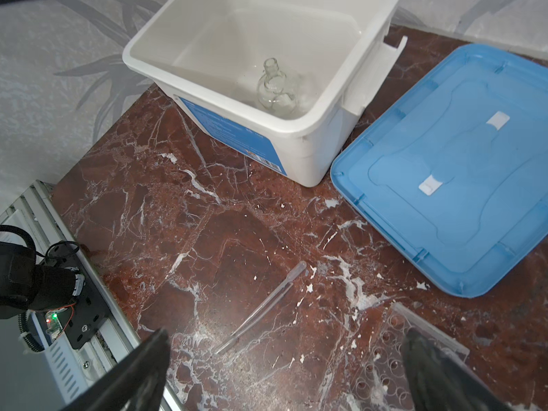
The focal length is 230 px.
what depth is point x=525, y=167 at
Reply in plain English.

Depth: 0.297 metres.

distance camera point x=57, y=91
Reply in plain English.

The depth is 0.532 metres.

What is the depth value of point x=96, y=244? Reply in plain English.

Somewhere near 0.458 metres.

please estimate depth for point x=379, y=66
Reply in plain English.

0.242 metres.

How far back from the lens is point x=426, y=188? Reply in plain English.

I'd say 0.321 metres.

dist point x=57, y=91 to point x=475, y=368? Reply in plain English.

I get 0.858 metres.

